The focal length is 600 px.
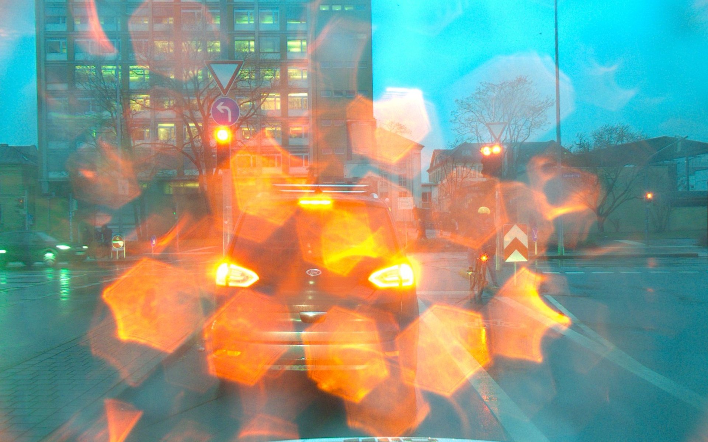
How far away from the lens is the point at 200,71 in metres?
12.4

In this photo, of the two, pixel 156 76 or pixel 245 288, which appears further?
pixel 156 76

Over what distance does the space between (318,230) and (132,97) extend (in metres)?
8.83

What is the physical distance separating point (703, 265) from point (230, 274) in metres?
16.1

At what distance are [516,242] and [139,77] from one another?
836cm

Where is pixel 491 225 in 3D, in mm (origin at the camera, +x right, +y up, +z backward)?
(2773, -173, -12512)

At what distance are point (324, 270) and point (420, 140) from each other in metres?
11.5

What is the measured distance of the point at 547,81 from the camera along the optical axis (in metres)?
15.1

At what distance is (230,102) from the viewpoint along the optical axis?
12504 mm

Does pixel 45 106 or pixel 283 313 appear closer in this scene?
pixel 283 313

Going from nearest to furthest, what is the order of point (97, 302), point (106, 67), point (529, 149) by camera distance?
point (106, 67), point (529, 149), point (97, 302)

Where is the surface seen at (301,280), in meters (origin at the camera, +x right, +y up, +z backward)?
(-0.46, -0.47, -4.69)

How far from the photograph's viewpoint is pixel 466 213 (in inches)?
499

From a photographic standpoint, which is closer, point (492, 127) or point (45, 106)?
point (492, 127)

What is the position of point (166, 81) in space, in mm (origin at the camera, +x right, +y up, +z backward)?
(-3962, 2652, -12186)

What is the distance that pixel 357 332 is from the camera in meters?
4.64

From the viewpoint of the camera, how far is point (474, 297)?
12536mm

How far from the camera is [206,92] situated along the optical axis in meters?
12.4

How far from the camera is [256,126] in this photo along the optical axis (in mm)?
12672

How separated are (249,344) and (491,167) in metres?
8.87

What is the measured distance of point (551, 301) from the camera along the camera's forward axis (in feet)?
39.8

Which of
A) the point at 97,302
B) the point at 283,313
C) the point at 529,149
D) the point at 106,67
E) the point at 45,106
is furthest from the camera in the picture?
the point at 45,106

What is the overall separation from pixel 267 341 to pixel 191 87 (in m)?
8.92
